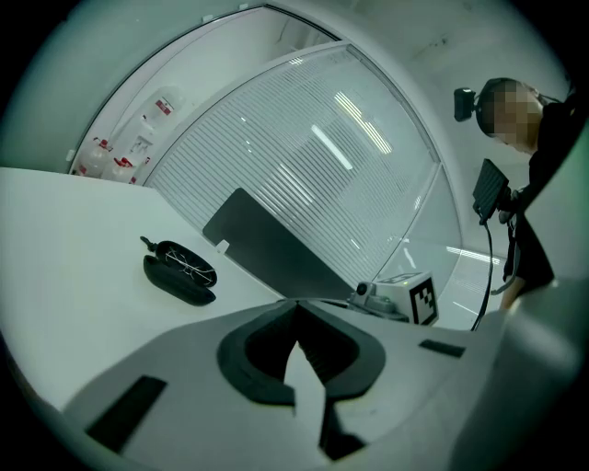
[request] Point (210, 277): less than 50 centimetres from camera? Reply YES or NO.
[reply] YES.
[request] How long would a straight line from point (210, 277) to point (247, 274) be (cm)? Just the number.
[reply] 22.5
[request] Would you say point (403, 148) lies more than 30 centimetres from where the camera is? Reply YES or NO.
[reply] YES.
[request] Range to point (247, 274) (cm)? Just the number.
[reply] 52.7
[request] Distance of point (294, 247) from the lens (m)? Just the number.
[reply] 0.554
